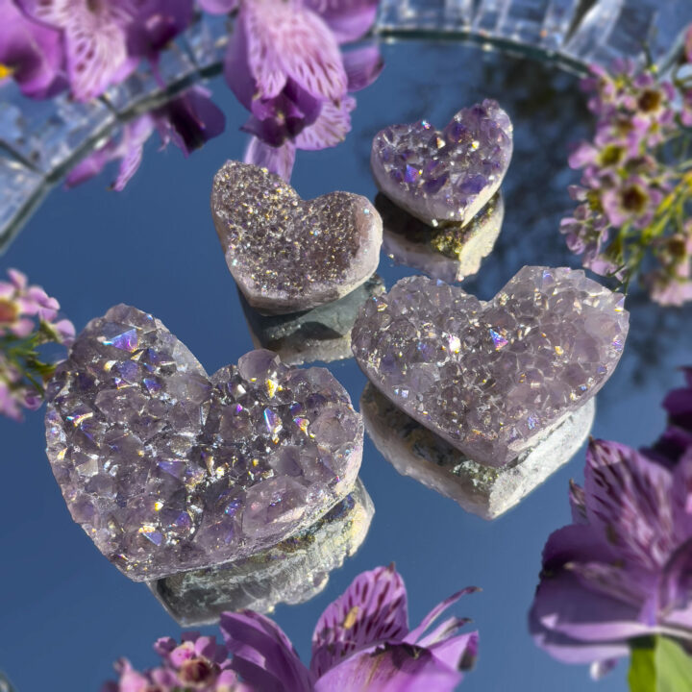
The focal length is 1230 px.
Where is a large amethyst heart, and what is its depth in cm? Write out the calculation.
Position in the image: (193, 446)
Edges: (46, 423), (355, 472)
Span in the image = √((355 - 46)² + (472 - 423)²) = 313 px
True span ≈ 6.3 cm
Distance = focal length · true span / span in the image = 1230 · 6.3 / 313 = 24.8 cm
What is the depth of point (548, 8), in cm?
23.4
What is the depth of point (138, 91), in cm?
20.9
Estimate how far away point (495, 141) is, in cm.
27.4
